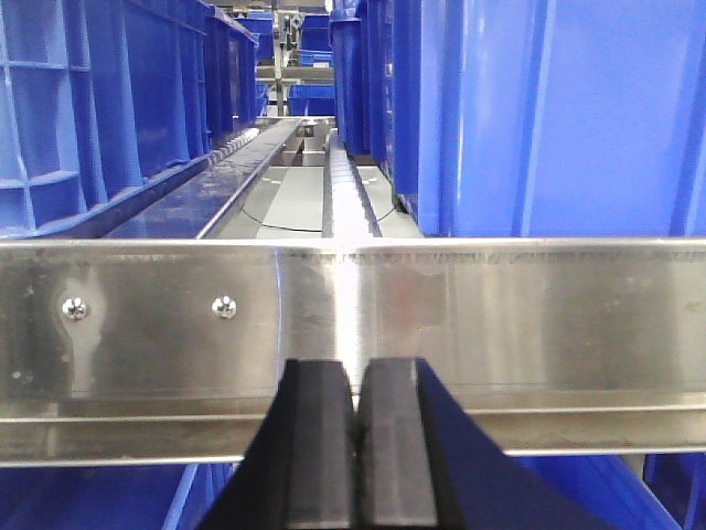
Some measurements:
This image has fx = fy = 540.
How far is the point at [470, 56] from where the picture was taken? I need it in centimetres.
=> 21.8
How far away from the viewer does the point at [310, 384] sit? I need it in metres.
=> 0.099
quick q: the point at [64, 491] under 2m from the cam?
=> yep
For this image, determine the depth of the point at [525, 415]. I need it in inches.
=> 9.4
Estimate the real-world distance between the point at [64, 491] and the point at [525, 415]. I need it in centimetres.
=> 88.6
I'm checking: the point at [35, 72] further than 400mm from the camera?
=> nope
